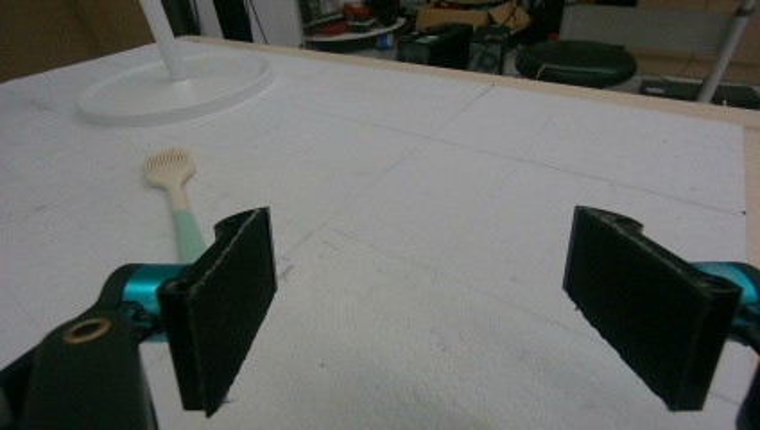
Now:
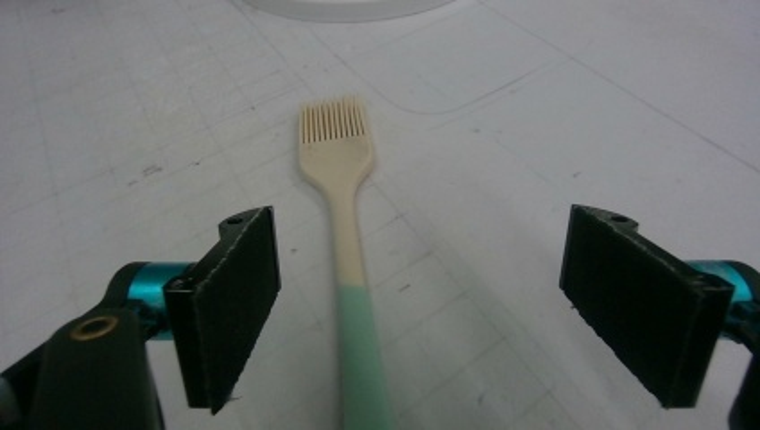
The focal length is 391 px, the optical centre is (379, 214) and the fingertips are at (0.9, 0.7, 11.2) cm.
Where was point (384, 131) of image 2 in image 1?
[200, 158]
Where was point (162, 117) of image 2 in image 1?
[44, 186]
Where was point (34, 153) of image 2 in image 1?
out of view
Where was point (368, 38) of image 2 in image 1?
[189, 125]
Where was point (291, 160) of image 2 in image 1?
[142, 181]
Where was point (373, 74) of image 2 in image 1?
[193, 138]
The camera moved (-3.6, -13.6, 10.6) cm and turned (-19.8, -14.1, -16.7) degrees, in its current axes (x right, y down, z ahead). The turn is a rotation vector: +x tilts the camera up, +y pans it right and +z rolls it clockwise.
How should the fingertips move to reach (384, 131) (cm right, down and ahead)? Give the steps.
In image 1: (200, 158)
Lens distortion: small
Corrected for the turn = (200, 158) rotated by (19.8, 14.1, 16.7) degrees = (335, -22)
Parallax in y = -22 − 131 = -153 px
Pixels from centre = -22 − 214 = -236 px
Depth = (focal length × move down − pixels from centre × move ahead) ÷ parallax = (391 × (-13.6) − (-236) × 10.6) ÷ (-153) = (-5317.6 − (-2501.6)) ÷ (-153) = -2816 ÷ (-153) = 18.4 cm
Right of the camera = (x − centre x) × depth ÷ focal length = (384 − 379) × 18.4 ÷ 391 = 0.2 cm
Down from the camera = (y − centre y) × depth ÷ focal length = (131 − 214) × 18.4 ÷ 391 = -3.9 cm
Offset = (right, down, depth) − fingertips = (0.2, -3.9, 18.4) − (0.9, 0.7, 11.2) = (-0.7, -4.6, 7.2) cm
Between the fingers? no
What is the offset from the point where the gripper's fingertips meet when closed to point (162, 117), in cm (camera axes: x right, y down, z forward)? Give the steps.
In image 1: (44, 186)
Lens distortion: small
Corrected for the turn = (44, 186) rotated by (19.8, 14.1, 16.7) degrees = (194, -23)
Parallax in y = -23 − 117 = -140 px
Pixels from centre = -23 − 214 = -237 px
Depth = (focal length × move down − pixels from centre × move ahead) ÷ parallax = (391 × (-13.6) − (-237) × 10.6) ÷ (-140) = (-5317.6 − (-2512.2)) ÷ (-140) = -2805.4 ÷ (-140) = 20.0 cm
Right of the camera = (x − centre x) × depth ÷ focal length = (162 − 379) × 20.0 ÷ 391 = -11.1 cm
Down from the camera = (y − centre y) × depth ÷ focal length = (117 − 214) × 20.0 ÷ 391 = -5.0 cm
Offset = (right, down, depth) − fingertips = (-11.1, -5.0, 20.0) − (0.9, 0.7, 11.2) = (-12.0, -5.7, 8.8) cm
Between the fingers? no
